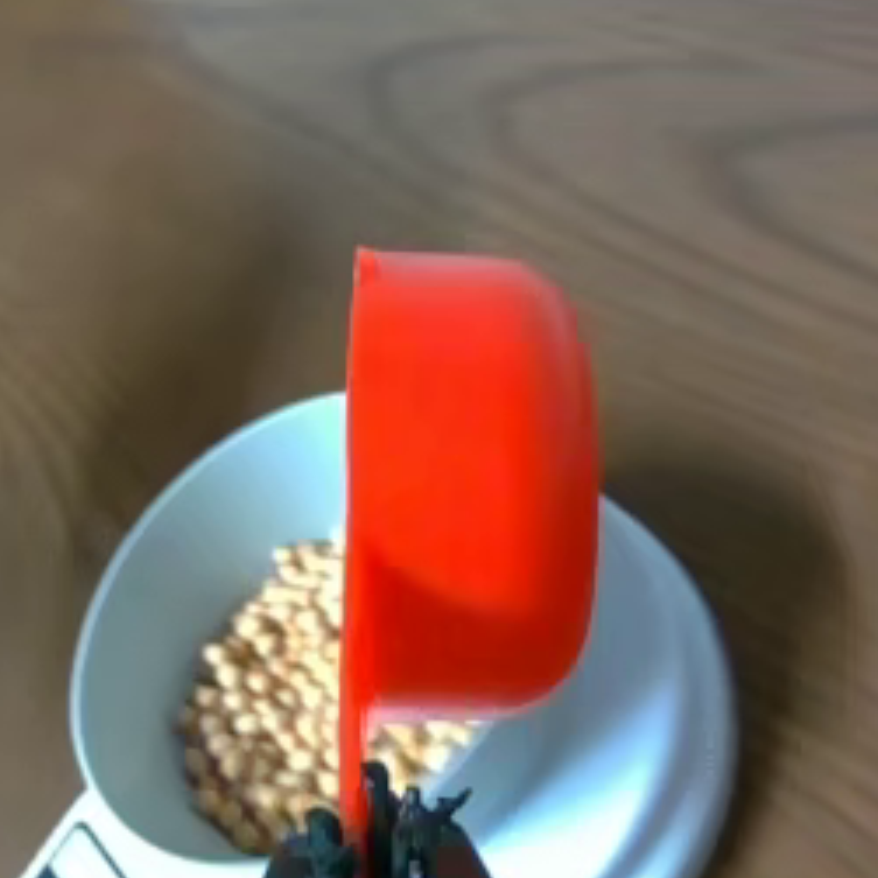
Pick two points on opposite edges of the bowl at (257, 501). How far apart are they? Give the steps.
Actual span ≈ 10.5 cm
Edge pixels: (147, 841), (247, 429)
Apparent span = √((247 − 147)² + (841 − 429)²) = 424 px
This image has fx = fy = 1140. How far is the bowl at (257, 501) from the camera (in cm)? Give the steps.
Distance = focal length × actual span ÷ apparent span = 1140 × 10.5 ÷ 424 = 28.2 cm
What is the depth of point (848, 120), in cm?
36.6
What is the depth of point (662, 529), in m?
0.318
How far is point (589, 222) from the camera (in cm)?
40.2
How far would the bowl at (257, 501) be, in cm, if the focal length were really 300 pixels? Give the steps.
Distance = focal length × actual span ÷ apparent span = 300 × 10.5 ÷ 424 = 7.4 cm
